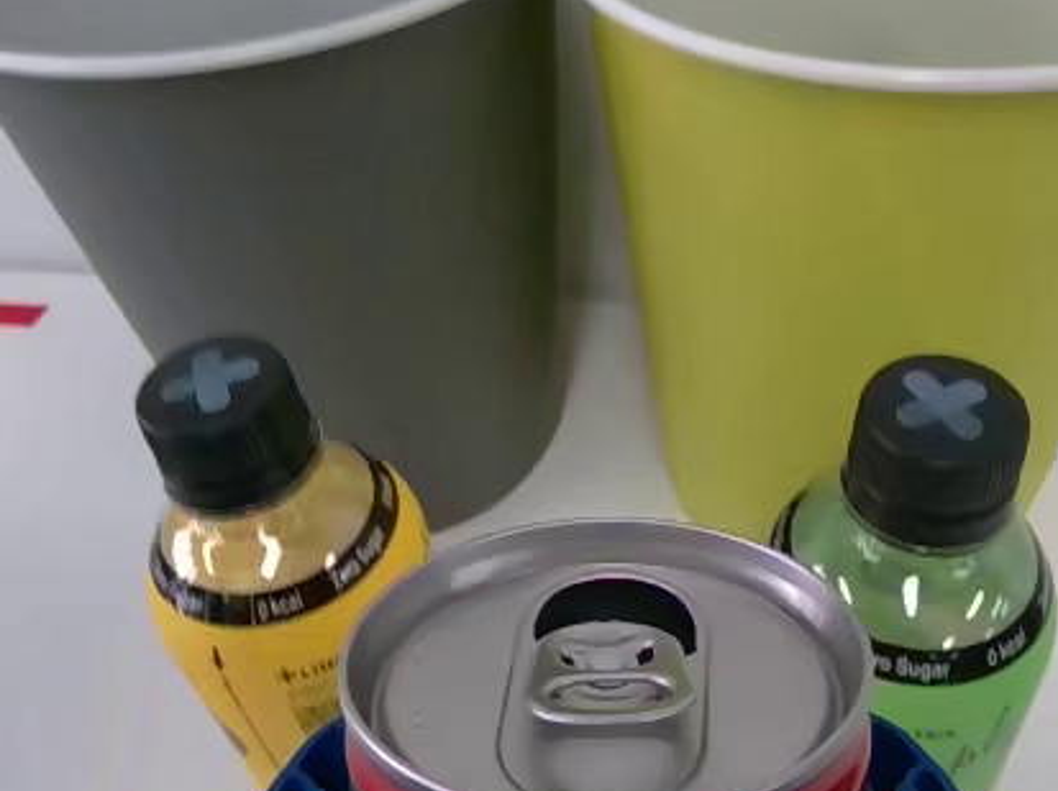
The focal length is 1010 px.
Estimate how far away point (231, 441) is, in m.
0.184
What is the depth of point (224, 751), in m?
0.357
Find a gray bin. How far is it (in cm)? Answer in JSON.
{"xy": [344, 108], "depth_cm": 26.7}
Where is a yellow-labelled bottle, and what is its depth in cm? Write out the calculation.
Location: (257, 569)
Edges: (159, 625), (345, 446)
Size in pixels = sqrt((345 - 159)^2 + (625 - 446)^2) = 258 px
True size ≈ 5.3 cm
Depth = focal length * true size / size in pixels = 1010 * 5.3 / 258 = 20.7 cm
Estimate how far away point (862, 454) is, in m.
0.179
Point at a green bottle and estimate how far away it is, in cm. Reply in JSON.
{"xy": [959, 610], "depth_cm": 18.5}
